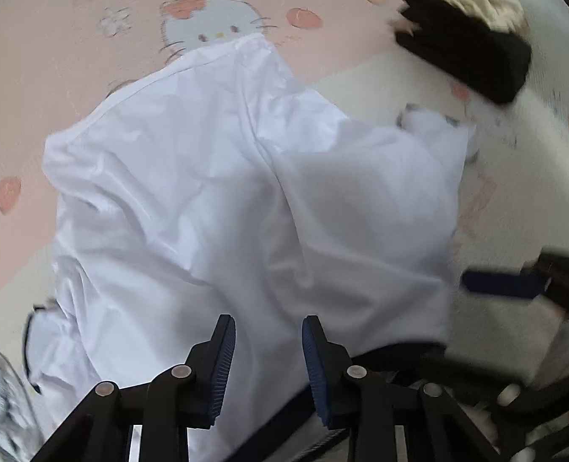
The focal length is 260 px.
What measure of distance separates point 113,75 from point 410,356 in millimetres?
460

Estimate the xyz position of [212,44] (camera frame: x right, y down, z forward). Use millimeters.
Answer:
(-108, -301, 325)

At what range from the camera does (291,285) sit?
0.149m

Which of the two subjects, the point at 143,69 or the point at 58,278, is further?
the point at 143,69

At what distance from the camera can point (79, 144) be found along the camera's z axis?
9.90 inches

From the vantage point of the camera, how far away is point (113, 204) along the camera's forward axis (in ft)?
0.656

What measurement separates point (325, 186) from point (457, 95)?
11.53 inches

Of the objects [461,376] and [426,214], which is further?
[426,214]

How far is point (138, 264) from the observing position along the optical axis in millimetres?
154

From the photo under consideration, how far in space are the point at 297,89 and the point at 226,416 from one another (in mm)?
305

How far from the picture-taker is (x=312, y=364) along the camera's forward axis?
0.087 m

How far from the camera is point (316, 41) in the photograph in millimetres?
352

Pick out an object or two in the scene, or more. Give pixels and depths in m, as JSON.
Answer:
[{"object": "rumpled white shirt", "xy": [228, 202], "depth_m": 0.192}]

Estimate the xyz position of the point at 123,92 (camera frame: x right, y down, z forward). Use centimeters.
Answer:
(-22.4, -20.7, 28.1)

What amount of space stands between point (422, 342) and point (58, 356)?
0.249 metres

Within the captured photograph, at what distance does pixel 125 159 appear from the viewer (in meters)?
0.232

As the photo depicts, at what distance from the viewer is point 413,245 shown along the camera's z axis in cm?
14.4

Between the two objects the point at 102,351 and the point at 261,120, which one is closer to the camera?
the point at 102,351
